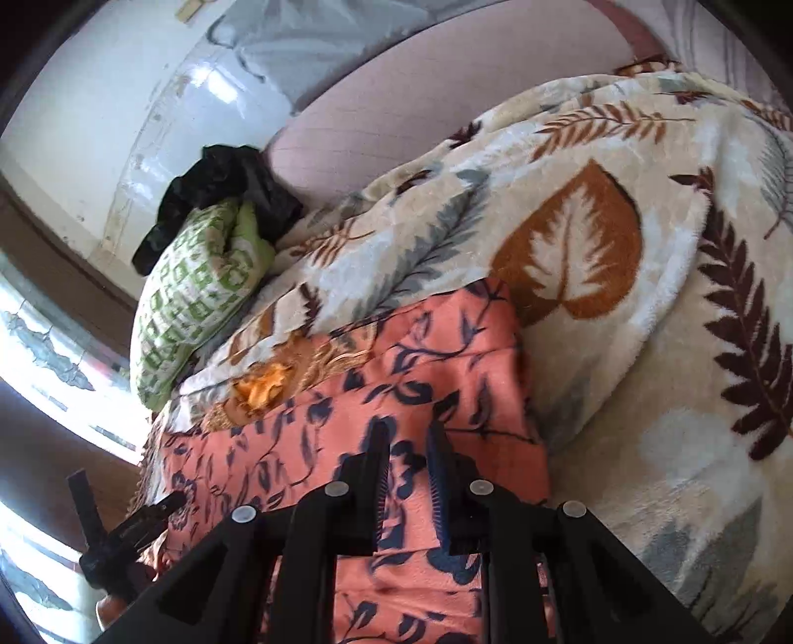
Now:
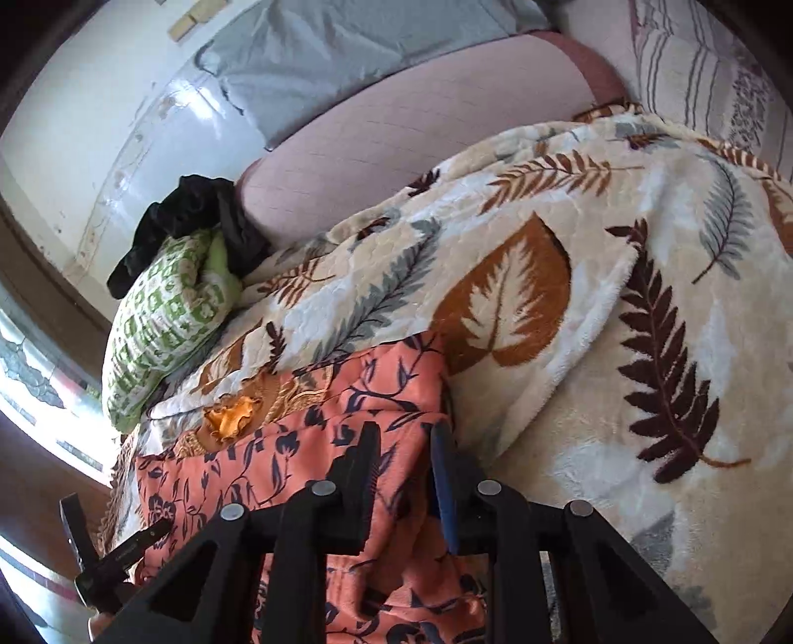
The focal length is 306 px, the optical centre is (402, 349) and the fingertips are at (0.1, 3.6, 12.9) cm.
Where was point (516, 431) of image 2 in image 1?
[601, 396]
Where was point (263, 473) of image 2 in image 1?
[295, 448]
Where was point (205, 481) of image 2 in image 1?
[230, 458]
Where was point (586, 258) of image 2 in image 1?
[654, 205]
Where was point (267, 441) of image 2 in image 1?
[299, 411]
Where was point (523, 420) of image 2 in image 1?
[609, 383]
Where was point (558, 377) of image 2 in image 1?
[646, 331]
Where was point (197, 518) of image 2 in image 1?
[221, 499]
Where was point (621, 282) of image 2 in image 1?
[698, 230]
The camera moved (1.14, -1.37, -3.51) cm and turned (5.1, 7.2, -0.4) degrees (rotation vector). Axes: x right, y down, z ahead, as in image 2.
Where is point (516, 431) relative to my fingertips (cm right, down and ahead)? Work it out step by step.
Match in image 1: (601, 396)
Lens distortion: too large to triangulate
Depth by eye ≈ 16.4 cm
Right of the camera ≈ 6.6 cm
Down from the camera ≈ 4.7 cm
From the fingertips = (right, down, depth) - fingertips = (6.6, 4.7, 16.4) - (0.1, 3.6, 12.9) = (6.5, 1.1, 3.5) cm
Between the fingers? no
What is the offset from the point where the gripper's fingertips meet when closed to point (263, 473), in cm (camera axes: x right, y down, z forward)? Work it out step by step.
Match in image 1: (295, 448)
Lens distortion: too large to triangulate
Depth by eye ≈ 21.9 cm
Right of the camera ≈ -11.5 cm
Down from the camera ≈ 10.3 cm
From the fingertips = (right, down, depth) - fingertips = (-11.5, 10.3, 21.9) - (0.1, 3.6, 12.9) = (-11.6, 6.7, 9.0) cm
Between the fingers? no
